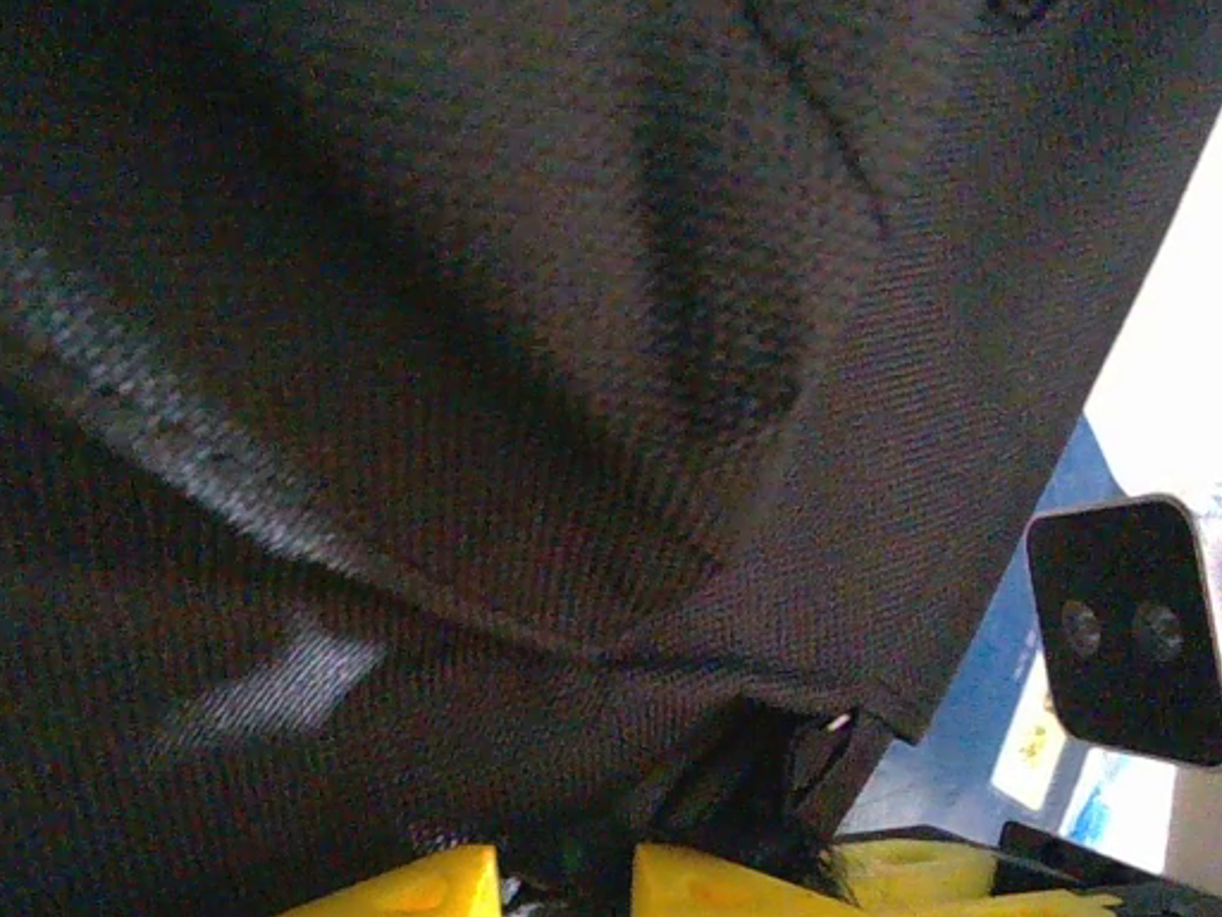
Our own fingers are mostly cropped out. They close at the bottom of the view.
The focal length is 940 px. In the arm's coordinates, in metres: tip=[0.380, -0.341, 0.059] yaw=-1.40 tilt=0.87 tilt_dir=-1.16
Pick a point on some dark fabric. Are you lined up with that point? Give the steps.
Dark fabric: pixel (449, 478)
Spot straight below the gripper: (517, 866)
Gap right in the picture: about -0.016 m
Gap up in the picture: about 0.045 m
Picture right, in the arm's axes = (cos(yaw), sin(yaw)) = (cos(-1.40), sin(-1.40)) = (0.170, -0.985)
Picture up, in the arm's axes = (-sin(yaw), cos(yaw)) = (0.985, 0.170)
Move = gap right * picture right + gap up * picture up = -0.016 * (0.170, -0.985) + 0.045 * (0.985, 0.170) = (0.042, 0.023) m
Goal = tip + move = (0.380, -0.341) + (0.042, 0.023) = (0.422, -0.318) m
Length of the move = sqrt(0.042^2 + 0.023^2) = 0.048 m
Lined up (within 0.02 m)? 0.048 >= 0.02, so no
